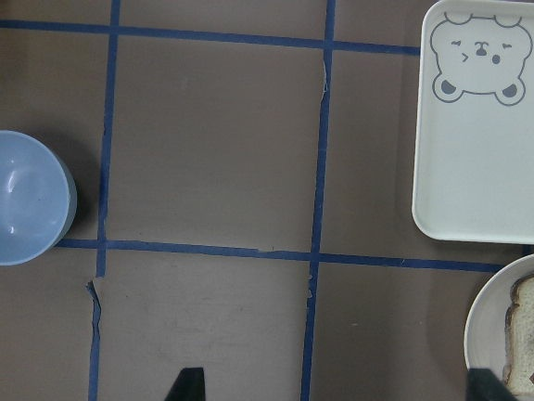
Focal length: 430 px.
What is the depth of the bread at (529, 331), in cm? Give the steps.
Physical span ≈ 13.2 cm
Opposite edges: (526, 394), (532, 275)
Apparent span = √((532 − 526)² + (394 − 275)²) = 119 px
Depth = focal length × physical span / apparent span = 430 × 13.2 / 119 = 47.7 cm
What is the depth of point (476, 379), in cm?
13.9
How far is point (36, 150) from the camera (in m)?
0.445
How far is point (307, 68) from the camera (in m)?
0.478
